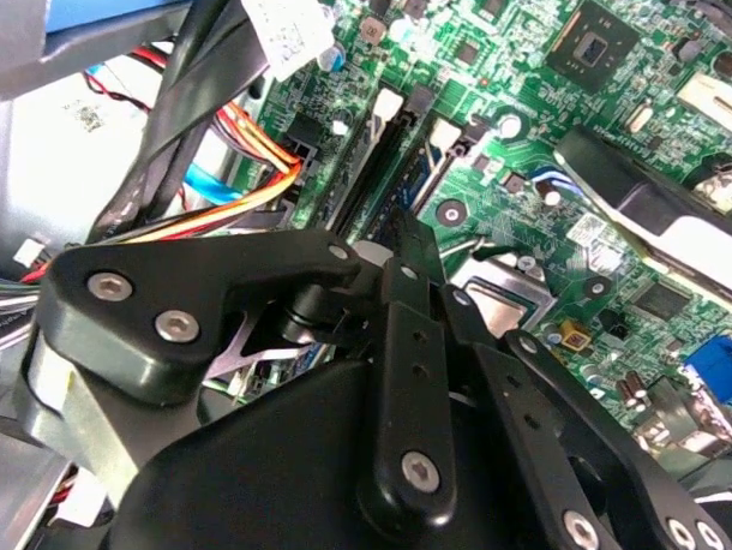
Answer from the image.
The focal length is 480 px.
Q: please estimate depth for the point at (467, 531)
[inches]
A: about 2.7 inches
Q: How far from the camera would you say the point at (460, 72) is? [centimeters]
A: about 15.4 centimeters
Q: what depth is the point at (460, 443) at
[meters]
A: about 0.084 meters
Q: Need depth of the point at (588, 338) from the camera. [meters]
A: about 0.210 meters
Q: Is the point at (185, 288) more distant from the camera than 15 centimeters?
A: no
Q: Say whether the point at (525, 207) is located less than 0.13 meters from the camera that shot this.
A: no
